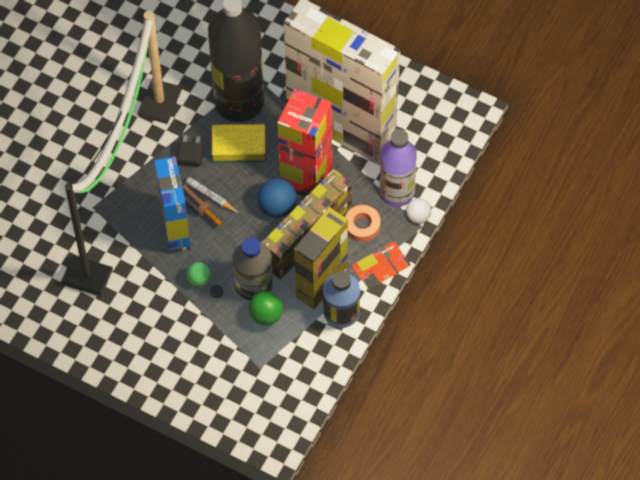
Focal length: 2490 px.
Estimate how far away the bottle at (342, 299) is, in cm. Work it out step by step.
Actual size ≈ 5.9 cm
Opposite edges: (323, 299), (359, 299)
Size in the image = 359 − 323 = 36 px
Depth = focal length × actual size ÷ size in the image = 2490 × 5.9 ÷ 36 = 408.1 cm
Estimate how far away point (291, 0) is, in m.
5.16
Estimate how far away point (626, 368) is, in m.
4.78
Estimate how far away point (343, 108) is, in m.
4.17
